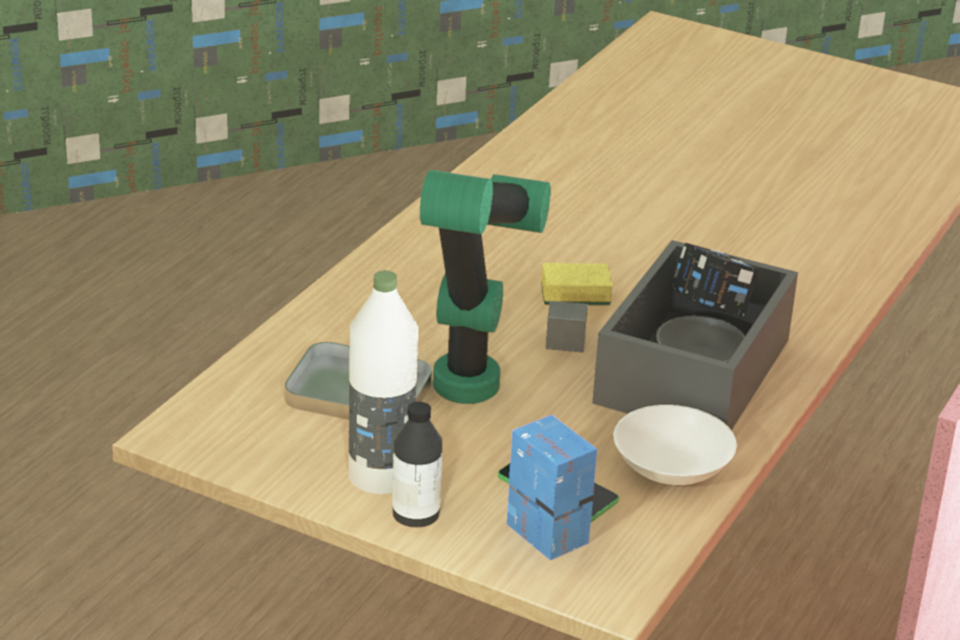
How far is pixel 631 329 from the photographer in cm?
300.1

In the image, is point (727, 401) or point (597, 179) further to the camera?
point (597, 179)

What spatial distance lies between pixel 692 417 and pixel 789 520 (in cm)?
140.0

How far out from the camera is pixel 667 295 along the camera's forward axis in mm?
3140

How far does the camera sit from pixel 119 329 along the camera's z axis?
185.53 inches

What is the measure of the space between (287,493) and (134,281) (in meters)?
2.244

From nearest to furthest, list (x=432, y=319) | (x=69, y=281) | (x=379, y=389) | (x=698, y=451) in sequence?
(x=379, y=389), (x=698, y=451), (x=432, y=319), (x=69, y=281)

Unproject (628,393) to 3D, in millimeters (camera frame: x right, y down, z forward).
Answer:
(210, 104, 2923)

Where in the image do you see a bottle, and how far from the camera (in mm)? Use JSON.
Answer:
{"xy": [417, 469], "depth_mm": 2646}

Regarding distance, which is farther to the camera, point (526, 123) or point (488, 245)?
point (526, 123)

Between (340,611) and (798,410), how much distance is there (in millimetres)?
1256

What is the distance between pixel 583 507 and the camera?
2640 mm

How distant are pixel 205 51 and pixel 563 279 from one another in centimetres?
221.5

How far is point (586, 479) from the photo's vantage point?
2.617 metres

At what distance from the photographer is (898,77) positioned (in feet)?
12.965

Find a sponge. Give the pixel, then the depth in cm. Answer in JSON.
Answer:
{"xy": [576, 283], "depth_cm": 317.0}

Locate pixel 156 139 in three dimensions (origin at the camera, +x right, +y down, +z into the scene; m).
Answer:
(-0.816, -0.455, 5.214)

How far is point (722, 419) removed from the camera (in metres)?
2.876

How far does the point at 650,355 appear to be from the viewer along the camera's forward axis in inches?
113.24
